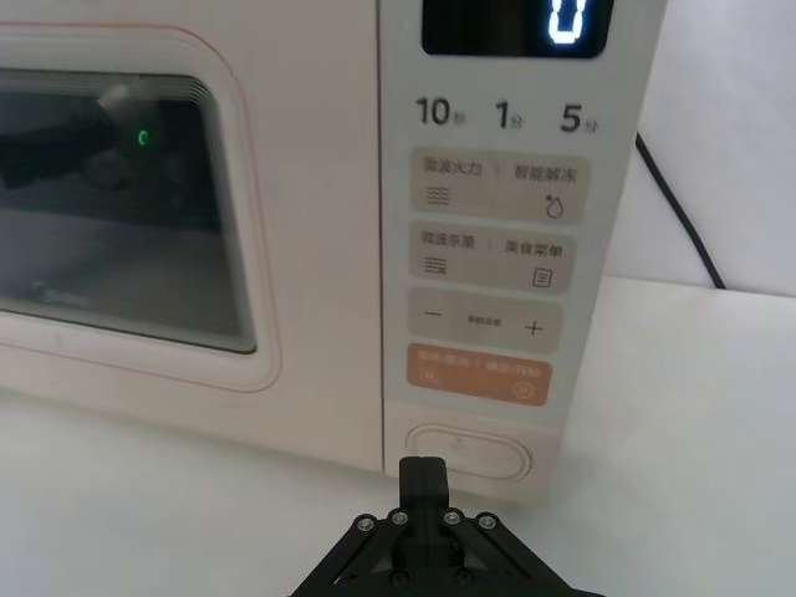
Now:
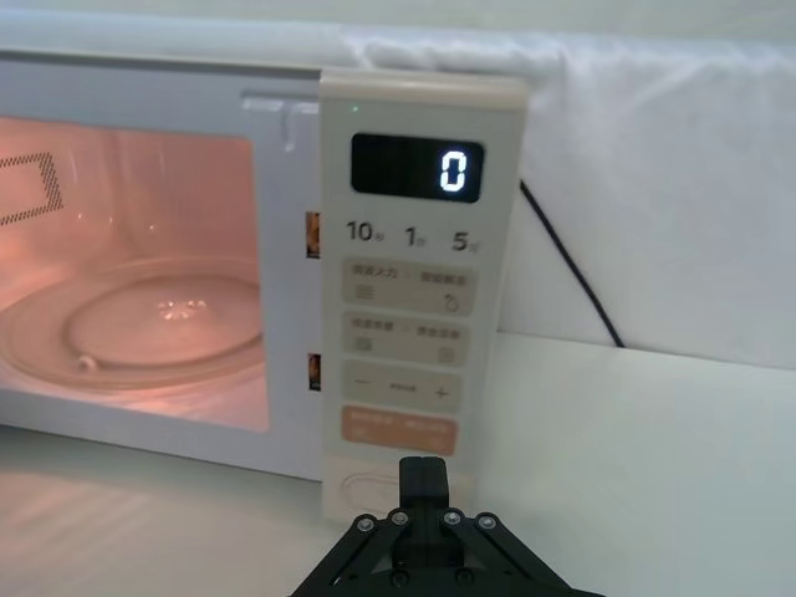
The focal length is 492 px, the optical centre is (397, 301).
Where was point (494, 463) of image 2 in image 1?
[578, 416]
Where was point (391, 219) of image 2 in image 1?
[475, 91]
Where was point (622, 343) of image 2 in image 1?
[723, 285]
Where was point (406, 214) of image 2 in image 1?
[496, 82]
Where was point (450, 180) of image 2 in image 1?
[562, 26]
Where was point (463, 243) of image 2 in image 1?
[575, 120]
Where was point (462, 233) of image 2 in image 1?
[573, 106]
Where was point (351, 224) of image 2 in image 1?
[421, 102]
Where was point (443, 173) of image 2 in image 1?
[552, 15]
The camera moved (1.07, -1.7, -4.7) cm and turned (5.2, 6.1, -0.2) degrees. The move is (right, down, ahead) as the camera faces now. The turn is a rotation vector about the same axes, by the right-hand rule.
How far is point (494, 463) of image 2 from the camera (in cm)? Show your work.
Same point in image 1: (578, 416)
Lens distortion: small
Without the rotation = (578, 416) rotated by (-5.2, -6.1, 0.2) degrees = (524, 460)
Shift in x = 524 - 494 = 30 px
Pixels from centre = 524 - 397 = 127 px
Depth = (focal length * move right - pixels from centre * move ahead) / shift = (492 * 1.07 - 127 * (-4.7)) / 30 = (526.44 - (-596.9)) / 30 = 1123.34 / 30 = 37.4 cm
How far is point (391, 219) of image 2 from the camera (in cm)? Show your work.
Same point in image 1: (475, 91)
Lens distortion: small
Without the rotation = (475, 91) rotated by (-5.2, -6.1, 0.2) degrees = (421, 144)
Shift in y = 144 - 219 = -75 px
Pixels from centre = 144 - 301 = -157 px
Depth = (focal length * move down - pixels from centre * move ahead) / shift = (492 * (-1.7) - (-157) * (-4.7)) / (-75) = (-836.4 - 737.9) / (-75) = -1574.3 / (-75) = 21.0 cm
